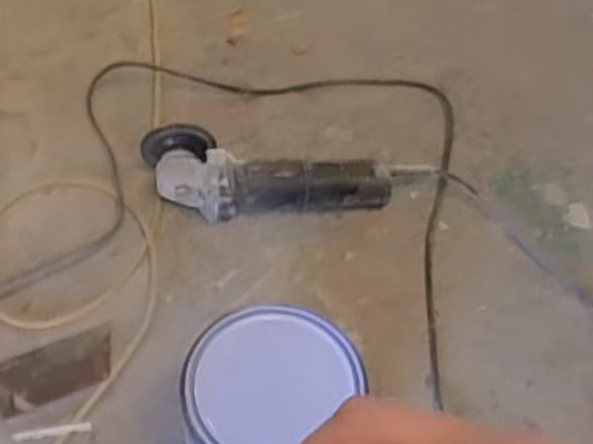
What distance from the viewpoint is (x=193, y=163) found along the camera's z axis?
3.115 ft

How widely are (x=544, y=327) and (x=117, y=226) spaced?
0.49 m

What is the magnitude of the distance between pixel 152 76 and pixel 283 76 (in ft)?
0.60

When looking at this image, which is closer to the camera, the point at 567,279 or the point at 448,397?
the point at 448,397

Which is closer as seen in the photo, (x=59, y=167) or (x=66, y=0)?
(x=59, y=167)

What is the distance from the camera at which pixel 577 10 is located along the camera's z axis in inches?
48.25

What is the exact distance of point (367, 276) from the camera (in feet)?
3.09

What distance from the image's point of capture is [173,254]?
93.7 cm

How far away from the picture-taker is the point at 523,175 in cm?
105.3

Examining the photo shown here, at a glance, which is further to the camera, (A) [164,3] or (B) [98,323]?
(A) [164,3]

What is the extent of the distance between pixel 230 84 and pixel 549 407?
583mm

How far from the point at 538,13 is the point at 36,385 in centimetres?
88.7

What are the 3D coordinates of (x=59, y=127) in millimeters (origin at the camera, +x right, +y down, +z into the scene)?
(-313, -125, 1057)

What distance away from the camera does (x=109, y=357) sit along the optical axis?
85.1cm

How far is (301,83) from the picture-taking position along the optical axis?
1126 millimetres

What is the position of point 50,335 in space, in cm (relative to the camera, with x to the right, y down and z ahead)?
(-26.7, 12.4, 87.4)

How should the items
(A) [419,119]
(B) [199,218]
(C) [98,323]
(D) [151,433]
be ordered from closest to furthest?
(D) [151,433] → (C) [98,323] → (B) [199,218] → (A) [419,119]

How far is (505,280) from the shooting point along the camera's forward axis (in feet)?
3.08

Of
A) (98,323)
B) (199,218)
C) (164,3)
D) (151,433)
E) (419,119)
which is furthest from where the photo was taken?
(164,3)

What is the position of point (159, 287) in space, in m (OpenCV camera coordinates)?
(-0.154, 0.074, 0.910)

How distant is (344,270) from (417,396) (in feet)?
0.56

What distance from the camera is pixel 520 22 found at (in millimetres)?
1215

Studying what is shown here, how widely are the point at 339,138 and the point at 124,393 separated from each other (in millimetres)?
438
